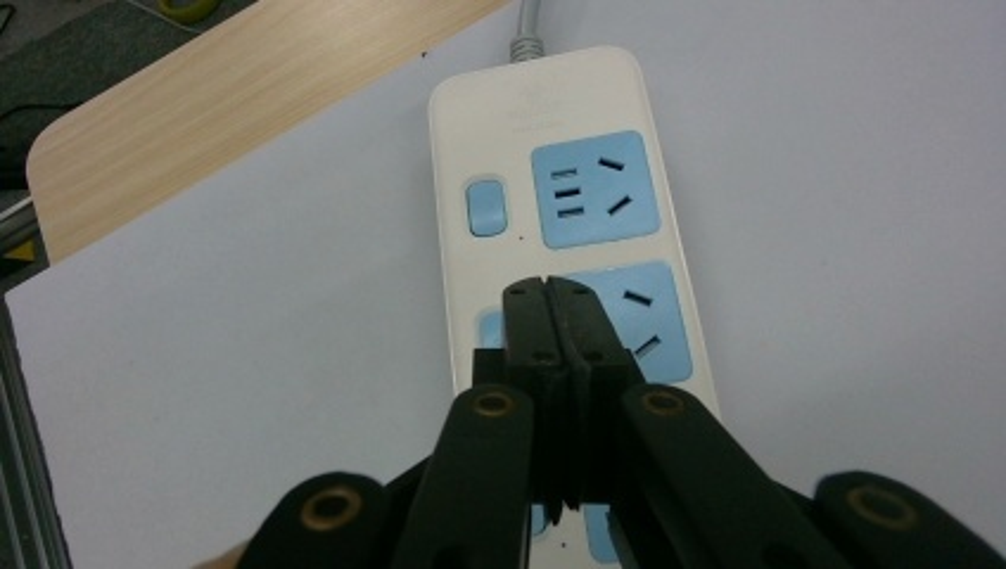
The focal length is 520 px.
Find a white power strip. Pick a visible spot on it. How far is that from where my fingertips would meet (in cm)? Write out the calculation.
Where the fingertips would meet: at (546, 319), depth ≈ 11.4 cm
White power strip: at (554, 190), depth ≈ 15.6 cm
Forward = object depth − fingertip depth = 15.6 − 11.4 = 4.2 cm
Right of the fingertips ≈ 0.6 cm
Down from the fingertips ≈ -3.6 cm
Straight-line distance = √(forward² + right² + down²) = √(4.2² + 0.6² + (-3.6)²) = 5.6 cm
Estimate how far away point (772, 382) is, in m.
0.163
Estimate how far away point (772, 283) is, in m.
0.171
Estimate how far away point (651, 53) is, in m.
0.198
